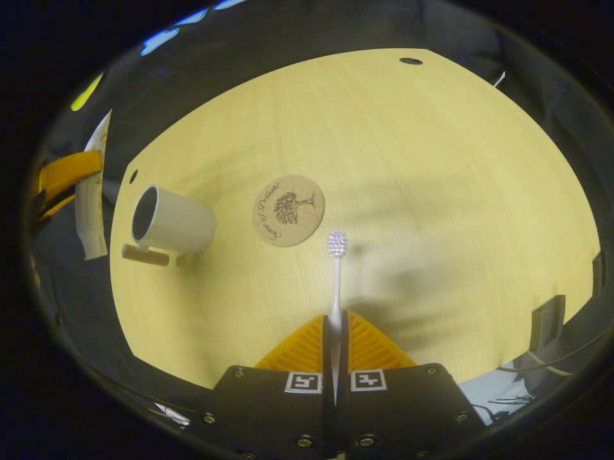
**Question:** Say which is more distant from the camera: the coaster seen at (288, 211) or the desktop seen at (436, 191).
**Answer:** The coaster

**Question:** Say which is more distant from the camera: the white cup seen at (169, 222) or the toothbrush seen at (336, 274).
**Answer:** The white cup

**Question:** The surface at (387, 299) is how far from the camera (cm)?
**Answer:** Approximately 18.5 cm

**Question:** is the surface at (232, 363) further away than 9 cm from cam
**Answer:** Yes

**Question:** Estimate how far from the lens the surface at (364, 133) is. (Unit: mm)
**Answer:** Approximately 240 mm

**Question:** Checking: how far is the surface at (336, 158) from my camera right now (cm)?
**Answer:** Approximately 24.4 cm

